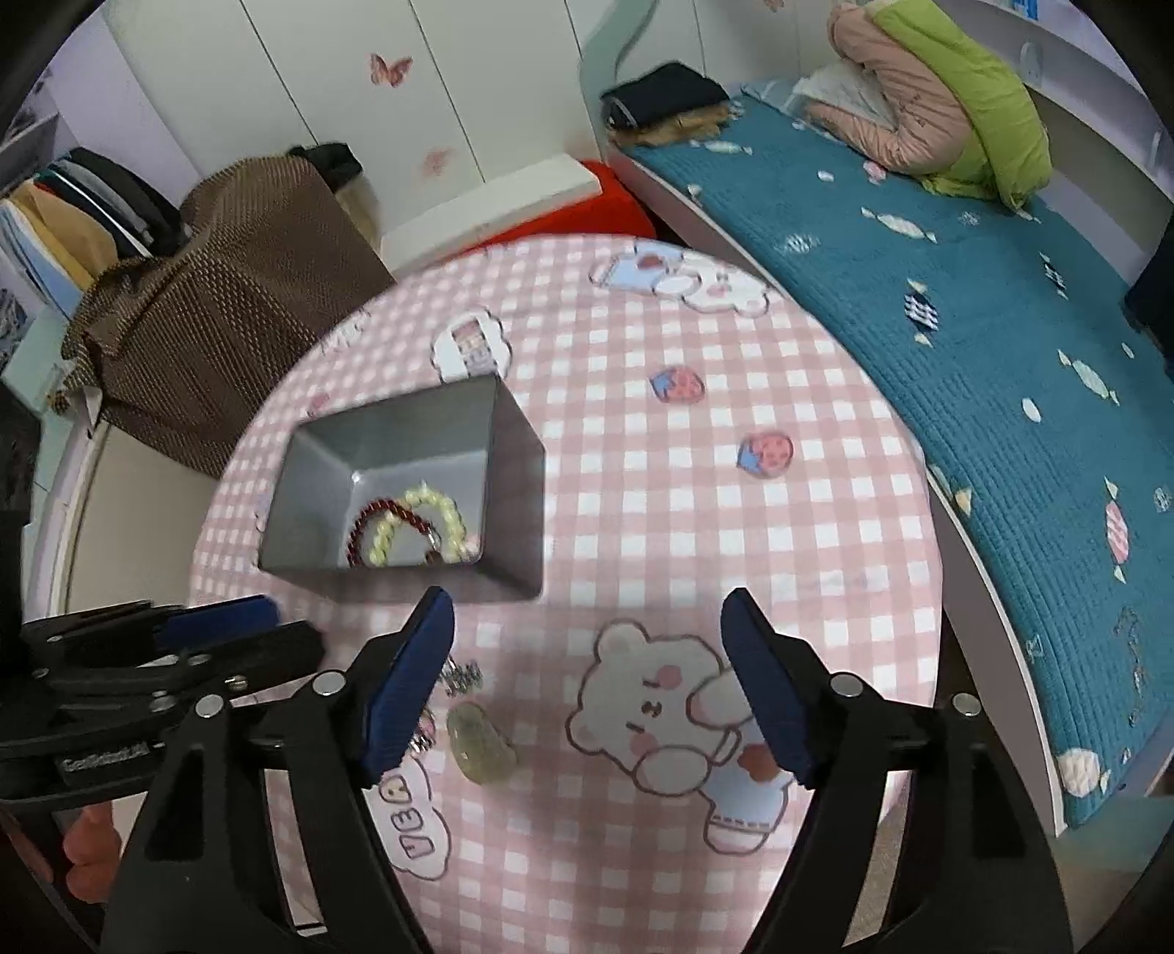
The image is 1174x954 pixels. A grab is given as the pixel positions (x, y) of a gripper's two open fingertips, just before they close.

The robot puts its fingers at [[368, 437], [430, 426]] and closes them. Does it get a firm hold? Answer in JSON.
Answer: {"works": false, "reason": "too_narrow"}

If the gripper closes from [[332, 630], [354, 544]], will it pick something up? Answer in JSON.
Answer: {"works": true}

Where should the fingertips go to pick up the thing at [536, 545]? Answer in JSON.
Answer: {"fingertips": [[350, 619], [370, 554]]}

